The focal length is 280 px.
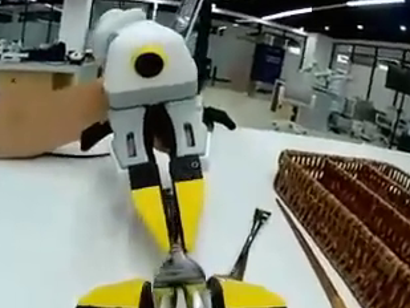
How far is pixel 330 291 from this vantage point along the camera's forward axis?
0.641ft

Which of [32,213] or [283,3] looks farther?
[283,3]

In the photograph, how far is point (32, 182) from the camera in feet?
0.910

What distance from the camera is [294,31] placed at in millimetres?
5466

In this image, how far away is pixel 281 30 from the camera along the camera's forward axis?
548.2cm

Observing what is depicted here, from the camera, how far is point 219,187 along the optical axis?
0.362m

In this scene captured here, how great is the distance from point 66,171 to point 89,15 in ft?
20.647

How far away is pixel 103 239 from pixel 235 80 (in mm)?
5783

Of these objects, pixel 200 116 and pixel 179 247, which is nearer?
pixel 179 247

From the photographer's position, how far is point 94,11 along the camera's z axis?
208.69 inches

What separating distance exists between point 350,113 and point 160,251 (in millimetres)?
5386

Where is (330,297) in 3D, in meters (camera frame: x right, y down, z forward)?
(0.105, 0.116, 0.190)

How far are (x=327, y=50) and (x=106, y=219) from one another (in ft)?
21.386

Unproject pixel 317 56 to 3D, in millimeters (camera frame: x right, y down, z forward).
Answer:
(2540, -2143, 5613)

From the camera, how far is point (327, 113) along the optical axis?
455.9 centimetres

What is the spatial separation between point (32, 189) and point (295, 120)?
180.42 inches

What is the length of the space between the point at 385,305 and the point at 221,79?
5.795 m

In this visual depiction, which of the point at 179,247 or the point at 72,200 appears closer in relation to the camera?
the point at 179,247

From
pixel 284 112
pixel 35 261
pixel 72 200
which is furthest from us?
pixel 284 112

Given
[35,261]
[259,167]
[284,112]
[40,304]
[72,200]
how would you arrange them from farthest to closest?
[284,112], [259,167], [72,200], [35,261], [40,304]

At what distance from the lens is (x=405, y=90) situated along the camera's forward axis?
3.231 m

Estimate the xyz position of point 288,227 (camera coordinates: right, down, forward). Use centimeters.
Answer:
(9.3, 8.1, 29.3)

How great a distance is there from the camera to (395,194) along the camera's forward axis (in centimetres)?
33.8
